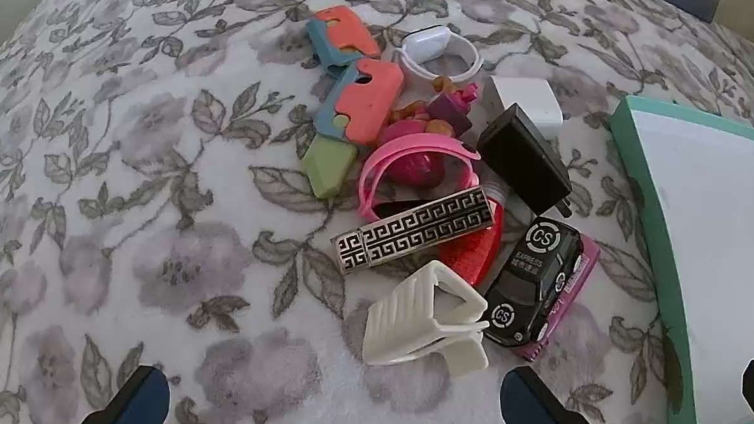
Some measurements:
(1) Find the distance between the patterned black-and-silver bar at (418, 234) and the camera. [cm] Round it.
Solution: 18 cm.
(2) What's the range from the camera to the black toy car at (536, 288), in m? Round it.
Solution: 0.16 m.
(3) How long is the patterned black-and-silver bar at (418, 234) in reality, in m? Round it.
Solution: 0.08 m.
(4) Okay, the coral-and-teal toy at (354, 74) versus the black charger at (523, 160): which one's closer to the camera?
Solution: The black charger.
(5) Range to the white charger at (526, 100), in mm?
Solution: 206 mm.
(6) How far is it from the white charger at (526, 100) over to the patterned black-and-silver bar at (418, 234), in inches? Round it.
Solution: 5 in.
